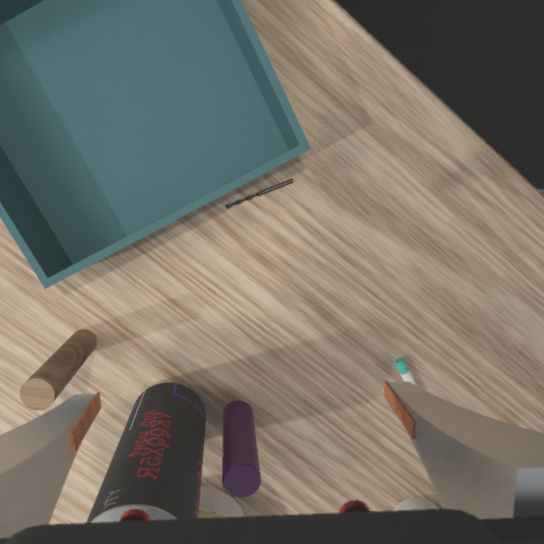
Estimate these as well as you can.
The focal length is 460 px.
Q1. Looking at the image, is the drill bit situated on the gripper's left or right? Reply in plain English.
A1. The drill bit lies to the gripper's right.

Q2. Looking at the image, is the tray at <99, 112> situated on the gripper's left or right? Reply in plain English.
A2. The tray lies to the gripper's left.

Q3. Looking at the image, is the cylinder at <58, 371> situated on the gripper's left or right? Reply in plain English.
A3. The cylinder at <58, 371> lies to the gripper's left.

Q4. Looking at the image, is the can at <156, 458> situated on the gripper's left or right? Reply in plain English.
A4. The can at <156, 458> lies to the gripper's left.

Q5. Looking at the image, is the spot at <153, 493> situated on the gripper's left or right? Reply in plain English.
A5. The spot at <153, 493> lies to the gripper's left.

